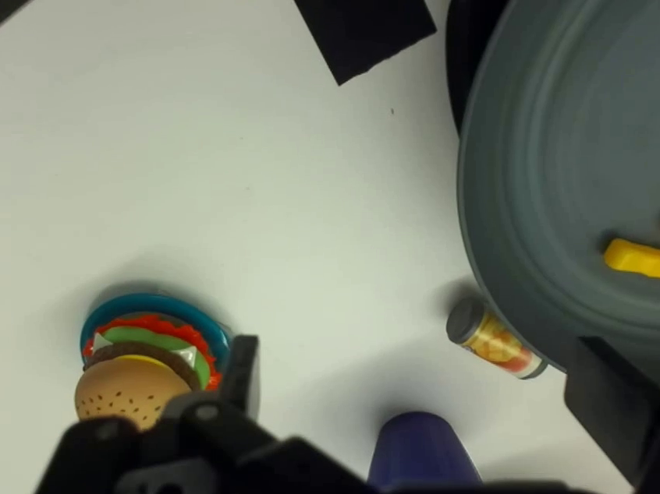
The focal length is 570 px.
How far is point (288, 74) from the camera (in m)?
0.27
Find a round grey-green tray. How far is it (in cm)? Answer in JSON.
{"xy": [618, 117], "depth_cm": 23.1}
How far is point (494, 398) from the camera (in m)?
0.35
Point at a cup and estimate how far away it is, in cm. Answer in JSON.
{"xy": [423, 449], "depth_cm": 32.8}
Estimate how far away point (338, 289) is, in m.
0.33
